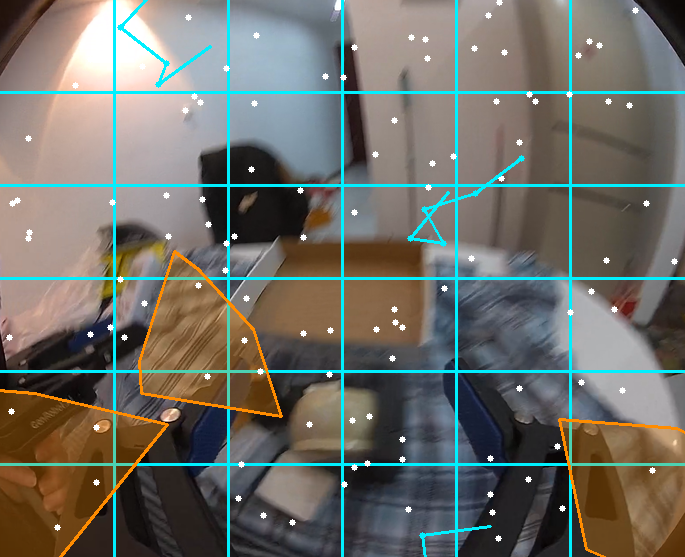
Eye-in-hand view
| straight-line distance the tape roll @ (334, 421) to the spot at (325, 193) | 105.3 inches. |
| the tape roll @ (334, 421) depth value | 6.1 inches. |
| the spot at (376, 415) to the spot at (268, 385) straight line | 4.3 inches. |
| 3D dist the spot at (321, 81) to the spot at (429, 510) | 161.7 inches. |
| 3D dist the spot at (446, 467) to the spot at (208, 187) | 62.6 inches. |
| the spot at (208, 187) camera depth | 52.6 inches. |
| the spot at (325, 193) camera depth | 104.2 inches. |
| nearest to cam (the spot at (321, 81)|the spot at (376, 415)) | The spot at (376, 415). |
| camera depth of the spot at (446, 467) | 6.7 inches. |
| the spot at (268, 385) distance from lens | 8.8 inches. |
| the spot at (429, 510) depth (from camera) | 5.6 inches. |
